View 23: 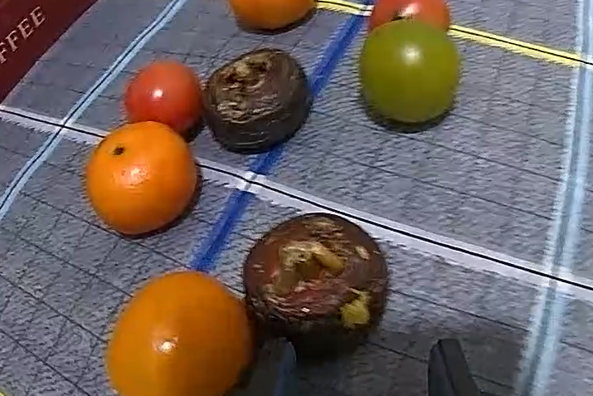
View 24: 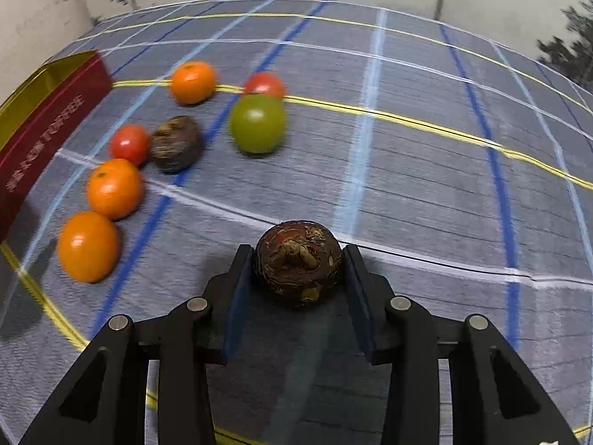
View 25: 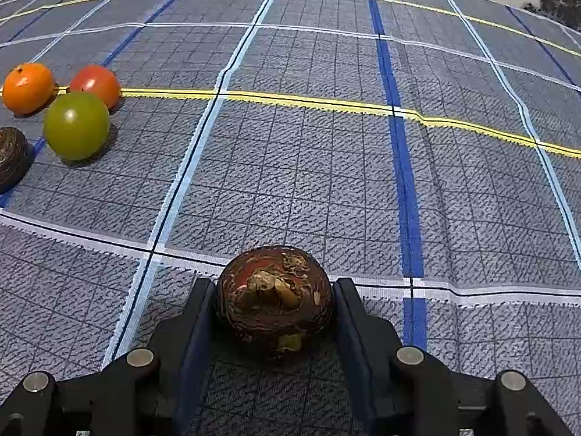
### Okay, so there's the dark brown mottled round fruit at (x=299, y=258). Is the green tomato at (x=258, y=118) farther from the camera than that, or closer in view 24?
farther

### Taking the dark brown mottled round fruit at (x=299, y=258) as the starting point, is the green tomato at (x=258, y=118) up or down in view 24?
up

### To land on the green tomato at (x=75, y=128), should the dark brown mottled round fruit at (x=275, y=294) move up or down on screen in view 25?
up

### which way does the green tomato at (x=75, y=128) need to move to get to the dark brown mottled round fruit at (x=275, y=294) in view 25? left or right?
right

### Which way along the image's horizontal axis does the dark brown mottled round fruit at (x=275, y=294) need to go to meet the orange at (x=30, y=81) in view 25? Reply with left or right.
left

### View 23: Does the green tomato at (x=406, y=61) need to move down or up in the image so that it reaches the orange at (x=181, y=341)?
down

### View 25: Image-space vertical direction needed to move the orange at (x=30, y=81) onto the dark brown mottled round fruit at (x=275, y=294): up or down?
down

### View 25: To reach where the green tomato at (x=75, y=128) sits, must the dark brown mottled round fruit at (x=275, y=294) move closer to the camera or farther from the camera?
farther

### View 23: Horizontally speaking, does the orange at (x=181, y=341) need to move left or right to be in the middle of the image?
right

